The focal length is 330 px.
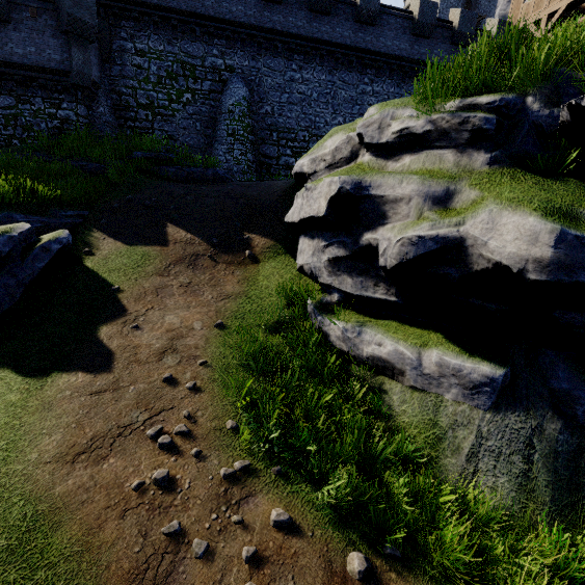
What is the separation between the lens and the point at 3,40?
15.7 metres

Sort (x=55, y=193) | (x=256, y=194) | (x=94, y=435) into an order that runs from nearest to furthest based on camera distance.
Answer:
(x=94, y=435) < (x=55, y=193) < (x=256, y=194)

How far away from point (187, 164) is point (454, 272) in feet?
49.8

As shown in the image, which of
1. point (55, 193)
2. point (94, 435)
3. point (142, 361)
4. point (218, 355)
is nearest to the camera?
point (94, 435)

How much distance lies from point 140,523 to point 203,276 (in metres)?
7.24

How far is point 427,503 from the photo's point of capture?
5.22 metres

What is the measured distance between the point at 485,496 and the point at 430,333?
305 cm

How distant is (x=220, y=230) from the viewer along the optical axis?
12854 mm

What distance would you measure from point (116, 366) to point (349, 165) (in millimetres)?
7064

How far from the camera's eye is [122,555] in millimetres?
4369

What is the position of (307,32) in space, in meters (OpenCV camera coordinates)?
(0.91, -15.85, 20.82)

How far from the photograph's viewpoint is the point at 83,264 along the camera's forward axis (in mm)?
10230

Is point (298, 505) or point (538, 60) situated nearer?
point (298, 505)

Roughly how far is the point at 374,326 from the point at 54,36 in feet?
65.9

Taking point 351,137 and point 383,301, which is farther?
point 351,137

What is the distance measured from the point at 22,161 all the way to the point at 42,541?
14.1 metres

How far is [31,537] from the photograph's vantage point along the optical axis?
436 centimetres

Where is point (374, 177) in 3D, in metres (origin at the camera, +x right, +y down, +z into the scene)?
(1.68, -2.34, 6.83)

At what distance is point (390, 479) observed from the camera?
6039 mm

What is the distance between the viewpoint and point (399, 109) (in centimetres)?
709

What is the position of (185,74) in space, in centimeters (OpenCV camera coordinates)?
(-639, -1302, 2038)

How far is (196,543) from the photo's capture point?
457 cm
